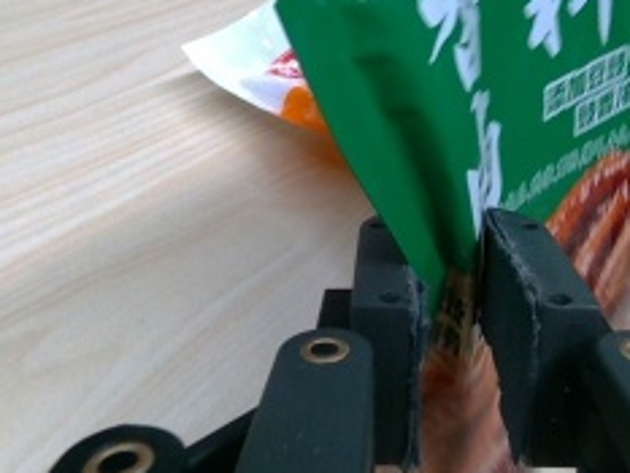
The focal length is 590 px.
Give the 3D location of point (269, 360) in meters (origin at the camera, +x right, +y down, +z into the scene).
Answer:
(-0.014, 0.041, 0.198)

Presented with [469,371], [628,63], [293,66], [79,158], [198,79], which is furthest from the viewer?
[198,79]

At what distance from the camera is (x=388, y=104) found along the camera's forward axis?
0.078 meters

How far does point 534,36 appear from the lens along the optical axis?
11.3 centimetres

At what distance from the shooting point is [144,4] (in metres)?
0.346

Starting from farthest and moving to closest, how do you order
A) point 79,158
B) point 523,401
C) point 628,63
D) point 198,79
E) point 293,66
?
1. point 198,79
2. point 293,66
3. point 79,158
4. point 628,63
5. point 523,401

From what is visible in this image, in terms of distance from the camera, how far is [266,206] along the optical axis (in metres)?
0.245

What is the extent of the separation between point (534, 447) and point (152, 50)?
292mm

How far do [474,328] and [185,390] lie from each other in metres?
0.115

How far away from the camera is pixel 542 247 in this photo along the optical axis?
86mm

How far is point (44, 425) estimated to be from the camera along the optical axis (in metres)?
0.181

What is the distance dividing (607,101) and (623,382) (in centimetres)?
9.3

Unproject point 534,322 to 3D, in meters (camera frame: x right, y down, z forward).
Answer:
(0.028, 0.011, 0.073)

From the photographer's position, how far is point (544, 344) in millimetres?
73

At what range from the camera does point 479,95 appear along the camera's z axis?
0.330 ft

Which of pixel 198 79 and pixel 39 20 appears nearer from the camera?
pixel 198 79

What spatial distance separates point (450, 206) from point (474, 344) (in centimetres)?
3.0

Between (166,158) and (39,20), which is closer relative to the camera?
(166,158)

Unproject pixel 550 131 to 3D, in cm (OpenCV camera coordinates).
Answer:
(5.0, -2.2, 11.8)

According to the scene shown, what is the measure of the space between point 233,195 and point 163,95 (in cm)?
7.5

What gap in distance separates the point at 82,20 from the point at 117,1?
2.8 cm

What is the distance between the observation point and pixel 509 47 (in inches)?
4.35

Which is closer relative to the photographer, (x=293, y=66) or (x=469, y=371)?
(x=469, y=371)
